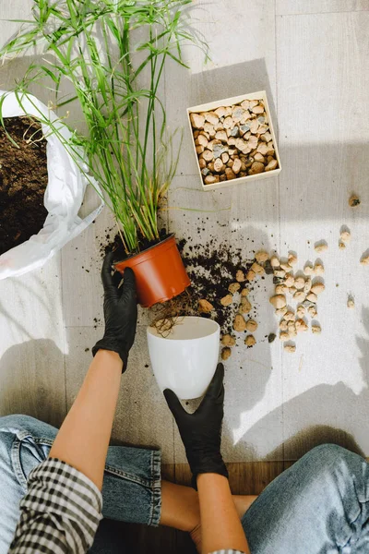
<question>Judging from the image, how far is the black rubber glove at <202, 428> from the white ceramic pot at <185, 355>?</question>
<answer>12.7 cm</answer>
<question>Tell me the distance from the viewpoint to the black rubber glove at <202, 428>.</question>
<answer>96.0 cm</answer>
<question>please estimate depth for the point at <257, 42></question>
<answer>101.0 cm</answer>
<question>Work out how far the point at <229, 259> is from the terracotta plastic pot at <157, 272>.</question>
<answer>14.2 cm</answer>
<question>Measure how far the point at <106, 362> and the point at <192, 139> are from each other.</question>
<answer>37.5 cm</answer>
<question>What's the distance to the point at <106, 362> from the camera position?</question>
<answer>92.0 cm</answer>
